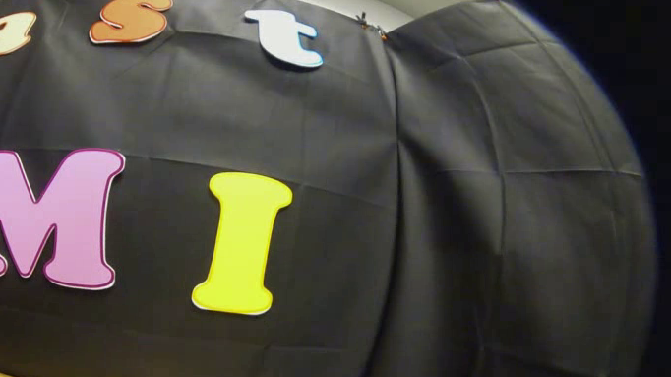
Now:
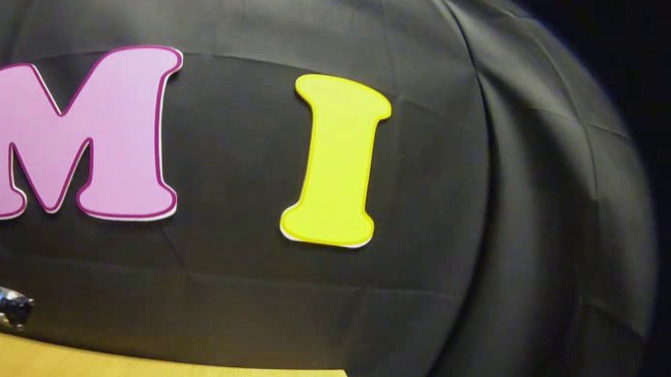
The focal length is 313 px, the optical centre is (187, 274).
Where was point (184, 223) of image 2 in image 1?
[120, 293]
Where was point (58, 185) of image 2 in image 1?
[31, 257]
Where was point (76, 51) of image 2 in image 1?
[48, 147]
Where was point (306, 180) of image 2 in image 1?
[213, 262]
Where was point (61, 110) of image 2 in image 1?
[35, 198]
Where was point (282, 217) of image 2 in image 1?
[194, 291]
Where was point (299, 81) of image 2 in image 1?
[213, 179]
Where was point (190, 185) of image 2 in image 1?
[126, 263]
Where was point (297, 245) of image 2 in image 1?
[207, 312]
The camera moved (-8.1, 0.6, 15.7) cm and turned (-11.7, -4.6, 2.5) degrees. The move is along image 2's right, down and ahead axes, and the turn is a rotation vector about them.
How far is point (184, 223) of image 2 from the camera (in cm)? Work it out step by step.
Same point in image 1: (120, 293)
Lens distortion: too large to triangulate
Depth by eye ≈ 46.0 cm
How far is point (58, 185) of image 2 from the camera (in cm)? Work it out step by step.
Same point in image 1: (31, 257)
Lens distortion: too large to triangulate
Depth by eye ≈ 43.4 cm
